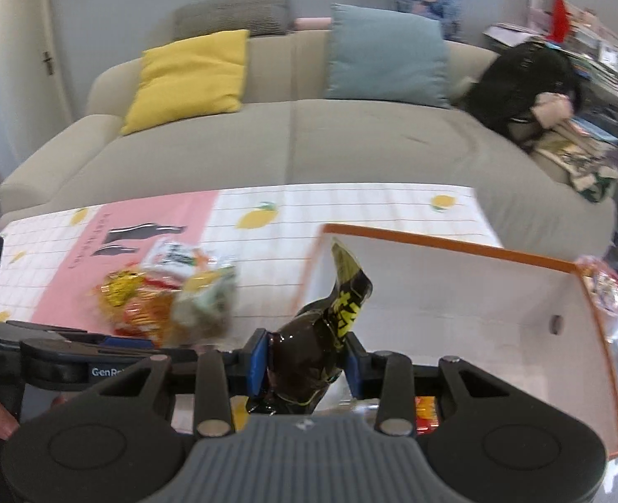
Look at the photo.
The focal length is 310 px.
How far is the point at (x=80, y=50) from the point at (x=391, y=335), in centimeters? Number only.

187.4

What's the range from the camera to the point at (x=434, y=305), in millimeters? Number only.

340

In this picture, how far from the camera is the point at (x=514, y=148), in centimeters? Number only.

74.6

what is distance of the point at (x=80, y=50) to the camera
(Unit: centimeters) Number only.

103.1

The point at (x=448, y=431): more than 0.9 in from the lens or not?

Yes.

